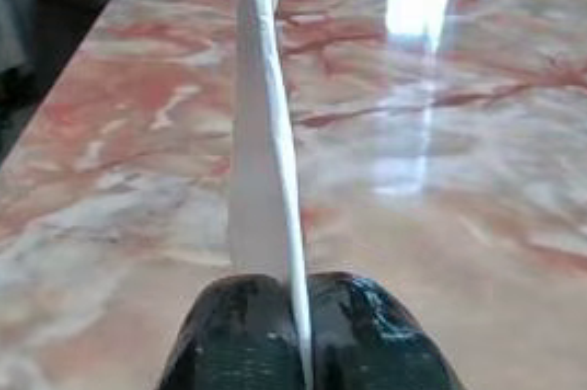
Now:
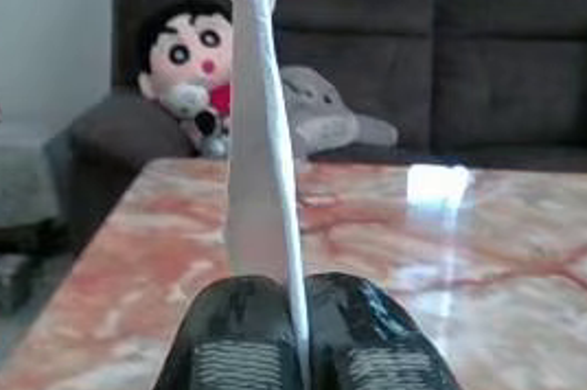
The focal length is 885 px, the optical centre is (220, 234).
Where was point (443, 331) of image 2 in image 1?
[457, 148]
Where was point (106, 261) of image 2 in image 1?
[80, 90]
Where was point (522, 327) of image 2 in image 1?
[542, 140]
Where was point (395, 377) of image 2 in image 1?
on the gripper
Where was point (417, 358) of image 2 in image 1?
on the gripper
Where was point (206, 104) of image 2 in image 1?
out of view
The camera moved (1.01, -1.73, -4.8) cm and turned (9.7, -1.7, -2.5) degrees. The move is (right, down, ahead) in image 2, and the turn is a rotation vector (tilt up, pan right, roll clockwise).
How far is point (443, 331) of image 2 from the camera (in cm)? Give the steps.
In image 1: (457, 148)
Lens distortion: small
Without the rotation = (457, 148) rotated by (-9.7, 1.7, 2.5) degrees = (485, 309)
Parallax in x = 485 − 443 = 42 px
Pixels from centre = 485 − 220 = 265 px
Depth = (focal length × move right − pixels from centre × move ahead) / parallax = (885 × 1.01 − 265 × (-4.8)) / 42 = (893.85 − (-1272)) / 42 = 2165.85 / 42 = 51.6 cm
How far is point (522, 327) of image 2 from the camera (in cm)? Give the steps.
In image 1: (542, 140)
Lens distortion: small
Without the rotation = (542, 140) rotated by (-9.7, 1.7, 2.5) degrees = (572, 305)
Parallax in x = 572 − 522 = 50 px
Pixels from centre = 572 − 220 = 352 px
Depth = (focal length × move right − pixels from centre × move ahead) / parallax = (885 × 1.01 − 352 × (-4.8)) / 50 = (893.85 − (-1689.6)) / 50 = 2583.45 / 50 = 51.7 cm
